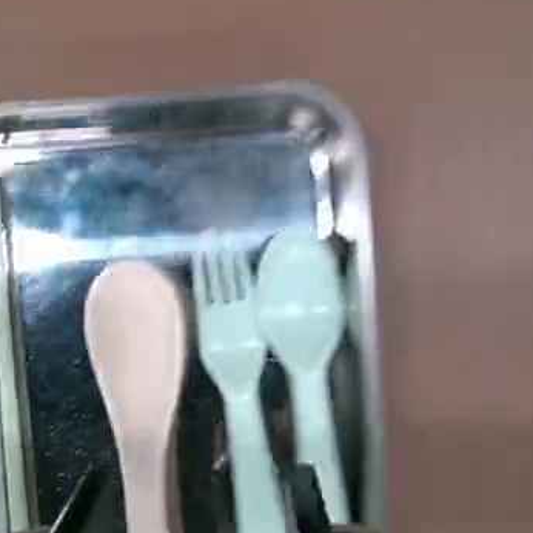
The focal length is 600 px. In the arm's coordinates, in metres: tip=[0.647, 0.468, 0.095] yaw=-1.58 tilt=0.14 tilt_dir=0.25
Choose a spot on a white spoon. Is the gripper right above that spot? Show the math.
White spoon: pixel (134, 313)
Going straight down, the gripper lands at: (223, 424)
Gap right in the picture ≈ -0.031 m
Gap up in the picture ≈ 0.044 m
Picture right, in the arm's axes = (cos(yaw), sin(yaw)) = (cos(-1.58), sin(-1.58)) = (-0.009, -1.000)
Picture up, in the arm's axes = (-sin(yaw), cos(yaw)) = (1.000, -0.009)
Move = gap right × picture right + gap up × picture up = -0.031 × (-0.009, -1.000) + 0.044 × (1.000, -0.009) = (0.044, 0.031) m
Target = tip + move = (0.647, 0.468) + (0.044, 0.031) = (0.691, 0.499) m
Distance to move = √(0.044² + 0.031²) = 0.054 m
Lined up (within 0.02 m)? 0.054 ≥ 0.02, so no
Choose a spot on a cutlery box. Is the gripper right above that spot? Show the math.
Cutlery box: pixel (134, 176)
Going straight down, the gripper lands at: (223, 424)
Gap right in the picture ≈ -0.035 m
Gap up in the picture ≈ 0.098 m
Picture right, in the arm's axes = (cos(yaw), sin(yaw)) = (cos(-1.58), sin(-1.58)) = (-0.009, -1.000)
Picture up, in the arm's axes = (-sin(yaw), cos(yaw)) = (1.000, -0.009)
Move = gap right × picture right + gap up × picture up = -0.035 × (-0.009, -1.000) + 0.098 × (1.000, -0.009) = (0.098, 0.034) m
Target = tip + move = (0.647, 0.468) + (0.098, 0.034) = (0.745, 0.502) m
Distance to move = √(0.098² + 0.034²) = 0.104 m
Lined up (within 0.02 m)? 0.104 ≥ 0.02, so no
